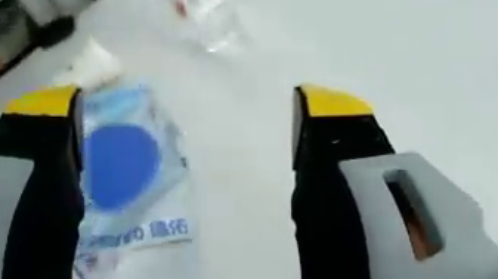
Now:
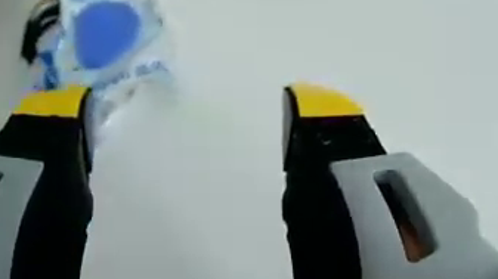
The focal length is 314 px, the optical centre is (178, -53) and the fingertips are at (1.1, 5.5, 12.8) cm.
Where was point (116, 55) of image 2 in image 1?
[130, 196]
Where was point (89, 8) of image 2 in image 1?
[102, 128]
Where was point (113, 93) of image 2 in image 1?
[124, 249]
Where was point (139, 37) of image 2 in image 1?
[158, 178]
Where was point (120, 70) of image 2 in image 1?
[134, 223]
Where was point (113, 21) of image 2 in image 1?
[128, 149]
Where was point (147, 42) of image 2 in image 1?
[167, 187]
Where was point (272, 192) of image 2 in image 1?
out of view
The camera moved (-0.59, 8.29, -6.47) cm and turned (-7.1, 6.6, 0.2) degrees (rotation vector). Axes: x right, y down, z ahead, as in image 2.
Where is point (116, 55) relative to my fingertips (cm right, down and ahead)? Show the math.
Match in image 1: (130, 196)
Lens distortion: too large to triangulate
Estimated depth ≈ 28.3 cm
Right of the camera ≈ -6.0 cm
Down from the camera ≈ 10.3 cm
From the fingertips = (right, down, depth) − fingertips = (-6.0, 10.3, 28.3) − (1.1, 5.5, 12.8) = (-7.1, 4.8, 15.5) cm
Between the fingers? no
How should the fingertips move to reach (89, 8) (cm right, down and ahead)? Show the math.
Match in image 1: (102, 128)
Lens distortion: too large to triangulate
Estimated depth ≈ 36.6 cm
Right of the camera ≈ -10.9 cm
Down from the camera ≈ 7.4 cm
From the fingertips = (right, down, depth) − fingertips = (-10.9, 7.4, 36.6) − (1.1, 5.5, 12.8) = (-12.0, 1.9, 23.8) cm
Between the fingers? no
